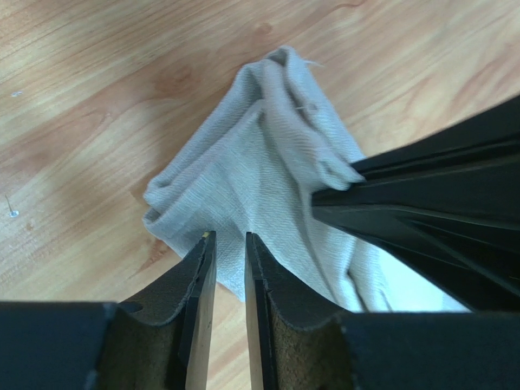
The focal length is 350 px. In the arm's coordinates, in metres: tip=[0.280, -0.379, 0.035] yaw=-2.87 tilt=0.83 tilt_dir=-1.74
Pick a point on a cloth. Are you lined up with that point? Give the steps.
Cloth: at (242, 153)
Going straight down, the gripper lands at: (221, 237)
Offset right in the picture ≈ 0.008 m
Offset up in the picture ≈ 0.037 m
Picture right, in the arm's axes = (cos(yaw), sin(yaw)) = (cos(-2.87), sin(-2.87)) = (-0.963, -0.268)
Picture up, in the arm's axes = (-sin(yaw), cos(yaw)) = (0.268, -0.963)
Move = offset right × picture right + offset up × picture up = 0.008 × (-0.963, -0.268) + 0.037 × (0.268, -0.963) = (0.002, -0.038) m
Goal = tip + move = (0.280, -0.379) + (0.002, -0.038) = (0.282, -0.417) m
Length of the move = √(0.002² + (-0.038)²) = 0.038 m
Lined up (within 0.02 m)? 0.038 ≥ 0.02, so no
